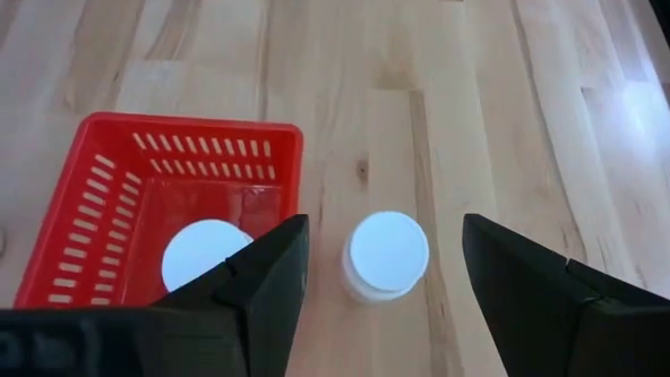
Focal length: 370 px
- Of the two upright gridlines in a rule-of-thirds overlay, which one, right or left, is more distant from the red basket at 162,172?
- Right
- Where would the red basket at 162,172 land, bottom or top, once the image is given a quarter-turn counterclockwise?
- Bottom
